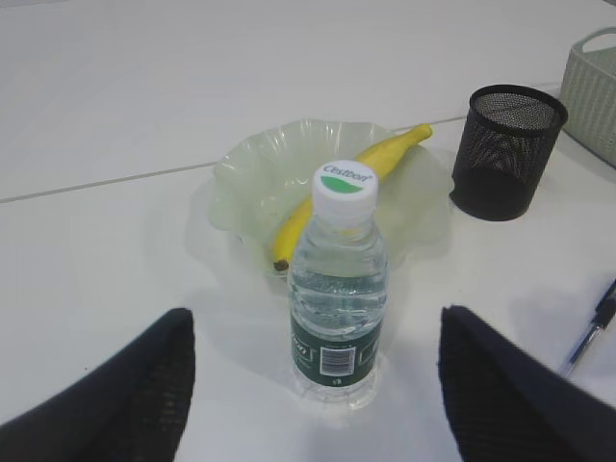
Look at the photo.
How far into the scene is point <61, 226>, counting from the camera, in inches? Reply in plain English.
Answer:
Relative to the camera, point <61, 226> sits at a depth of 17.9 inches.
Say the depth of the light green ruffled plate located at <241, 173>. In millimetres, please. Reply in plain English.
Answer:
The light green ruffled plate located at <241, 173> has a depth from the camera of 447 millimetres.
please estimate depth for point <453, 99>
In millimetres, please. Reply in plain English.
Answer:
Along the camera's viewing axis, point <453, 99> is 634 millimetres out.
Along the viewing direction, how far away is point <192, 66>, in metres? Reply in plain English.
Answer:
Point <192, 66> is at a depth of 0.704 metres.
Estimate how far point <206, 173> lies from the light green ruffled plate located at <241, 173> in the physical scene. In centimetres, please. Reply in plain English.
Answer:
The distance from the light green ruffled plate located at <241, 173> to point <206, 173> is 8.4 centimetres.
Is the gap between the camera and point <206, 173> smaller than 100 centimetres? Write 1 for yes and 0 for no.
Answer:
1
